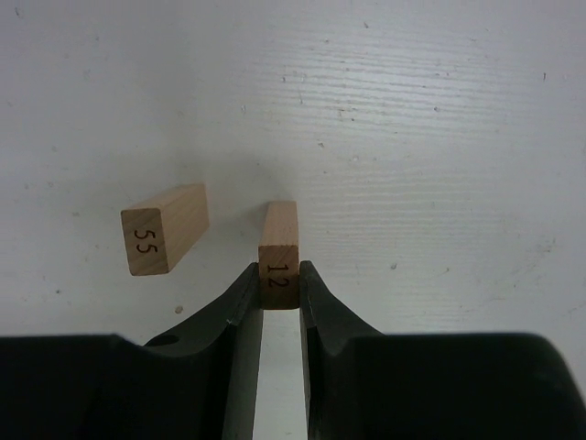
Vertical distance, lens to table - 19.9 centimetres
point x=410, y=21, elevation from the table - 0.0 centimetres
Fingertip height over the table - 5.8 centimetres
